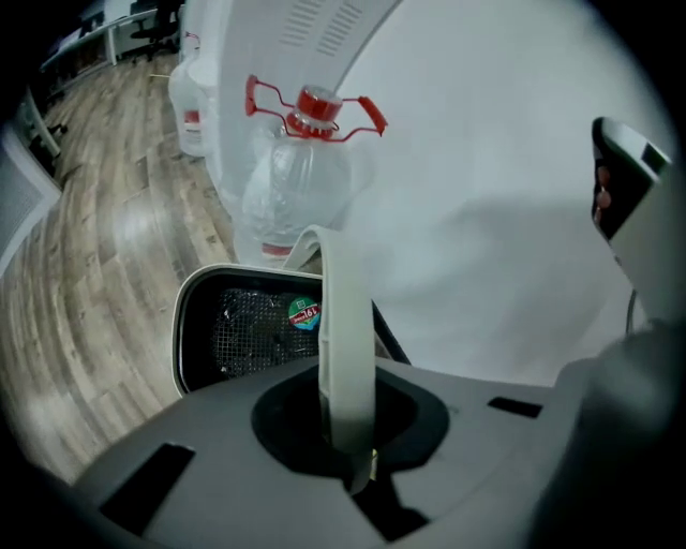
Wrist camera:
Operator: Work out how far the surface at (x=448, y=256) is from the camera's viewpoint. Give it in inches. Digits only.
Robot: 13.3
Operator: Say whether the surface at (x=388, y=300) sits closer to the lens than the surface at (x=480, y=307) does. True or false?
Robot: False.
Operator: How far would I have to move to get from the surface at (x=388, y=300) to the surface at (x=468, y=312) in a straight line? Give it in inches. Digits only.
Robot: 10.4
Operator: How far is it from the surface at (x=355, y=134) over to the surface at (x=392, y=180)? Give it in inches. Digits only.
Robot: 6.1
